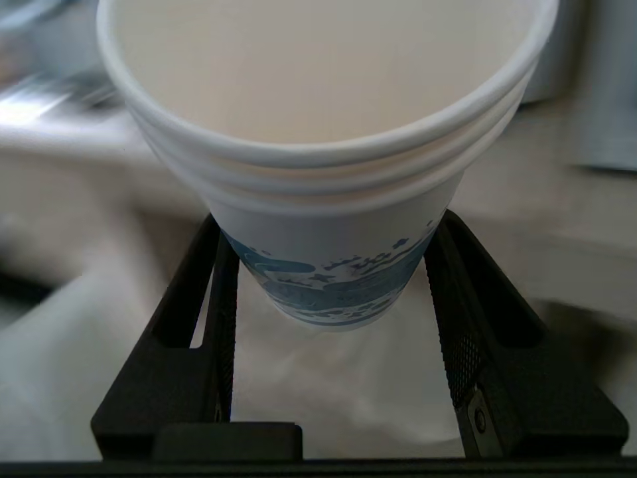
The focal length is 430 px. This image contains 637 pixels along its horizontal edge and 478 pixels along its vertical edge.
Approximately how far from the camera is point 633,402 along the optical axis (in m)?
0.656

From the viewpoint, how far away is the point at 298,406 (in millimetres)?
968

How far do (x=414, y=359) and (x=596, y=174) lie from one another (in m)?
0.448

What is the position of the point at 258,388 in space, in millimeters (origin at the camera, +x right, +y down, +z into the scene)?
(-144, 352, 1009)

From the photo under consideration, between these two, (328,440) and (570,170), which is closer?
(570,170)

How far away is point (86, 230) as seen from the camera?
1013 mm

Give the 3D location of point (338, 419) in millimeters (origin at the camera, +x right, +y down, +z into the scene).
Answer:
(39, 381, 915)

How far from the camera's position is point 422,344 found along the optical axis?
820 mm

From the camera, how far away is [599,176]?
547 millimetres

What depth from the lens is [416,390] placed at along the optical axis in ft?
2.750

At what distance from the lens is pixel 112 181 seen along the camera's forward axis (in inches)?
33.24

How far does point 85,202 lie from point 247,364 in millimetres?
521

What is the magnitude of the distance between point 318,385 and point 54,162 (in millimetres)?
739

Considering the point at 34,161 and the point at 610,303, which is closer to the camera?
the point at 610,303

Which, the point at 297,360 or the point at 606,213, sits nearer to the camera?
the point at 606,213

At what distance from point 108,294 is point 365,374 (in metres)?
0.761

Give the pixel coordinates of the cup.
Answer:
[328, 133]

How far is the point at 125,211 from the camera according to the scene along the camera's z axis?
920 mm
